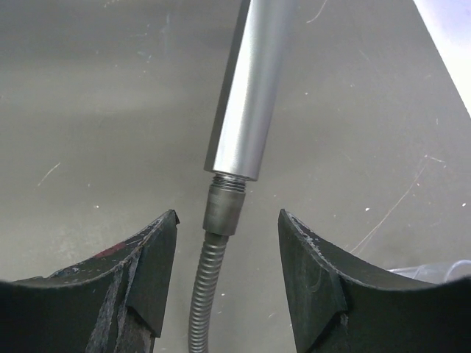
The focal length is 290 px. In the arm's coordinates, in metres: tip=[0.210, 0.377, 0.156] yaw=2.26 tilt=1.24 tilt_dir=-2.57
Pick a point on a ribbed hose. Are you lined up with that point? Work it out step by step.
Ribbed hose: pixel (202, 293)
Where the gripper would land, going straight down: (220, 222)
Error right in the image ≈ -0.002 m
Error up in the image ≈ -0.037 m
Image right, in the arm's axes = (cos(yaw), sin(yaw)) = (cos(2.26), sin(2.26)) = (-0.636, 0.772)
Image up, in the arm's axes = (-sin(yaw), cos(yaw)) = (-0.772, -0.636)
Move = error right × image right + error up × image up = -0.002 × (-0.636, 0.772) + (-0.037) × (-0.772, -0.636) = (0.030, 0.022) m
Target = tip + move = (0.210, 0.377) + (0.030, 0.022) = (0.240, 0.399) m
Length of the move = √(0.030² + 0.022²) = 0.037 m
Lined up (within 0.02 m)? 0.037 ≥ 0.02, so no
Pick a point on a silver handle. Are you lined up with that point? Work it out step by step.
Silver handle: pixel (250, 88)
Where the gripper would land, going straight down: (220, 222)
Error right in the image ≈ 0.007 m
Error up in the image ≈ 0.071 m
Image right, in the arm's axes = (cos(yaw), sin(yaw)) = (cos(2.26), sin(2.26)) = (-0.636, 0.772)
Image up, in the arm's axes = (-sin(yaw), cos(yaw)) = (-0.772, -0.636)
Move = error right × image right + error up × image up = 0.007 × (-0.636, 0.772) + 0.071 × (-0.772, -0.636) = (-0.059, -0.040) m
Target = tip + move = (0.210, 0.377) + (-0.059, -0.040) = (0.151, 0.337) m
Length of the move = √((-0.059)² + (-0.040)²) = 0.071 m
Lined up (within 0.02 m)? 0.071 ≥ 0.02, so no
